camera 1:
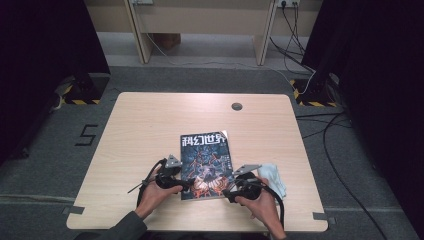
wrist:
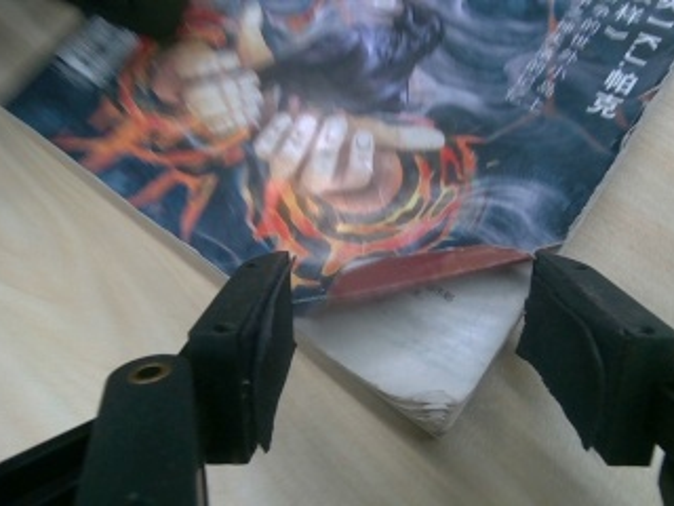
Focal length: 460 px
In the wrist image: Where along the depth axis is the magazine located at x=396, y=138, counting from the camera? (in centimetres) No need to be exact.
About 11 centimetres.
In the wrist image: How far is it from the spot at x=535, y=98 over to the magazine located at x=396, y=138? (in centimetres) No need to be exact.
I get 4 centimetres.
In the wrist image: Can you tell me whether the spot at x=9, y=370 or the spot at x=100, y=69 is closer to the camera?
The spot at x=9, y=370 sits closer.
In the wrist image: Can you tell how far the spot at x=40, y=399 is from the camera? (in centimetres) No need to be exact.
13 centimetres, roughly.
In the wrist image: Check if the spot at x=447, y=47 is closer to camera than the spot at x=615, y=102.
no
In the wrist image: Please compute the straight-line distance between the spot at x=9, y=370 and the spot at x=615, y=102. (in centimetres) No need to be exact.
Around 18 centimetres, point to point.
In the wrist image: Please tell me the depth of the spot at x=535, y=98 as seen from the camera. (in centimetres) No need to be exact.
Estimated at 11 centimetres.
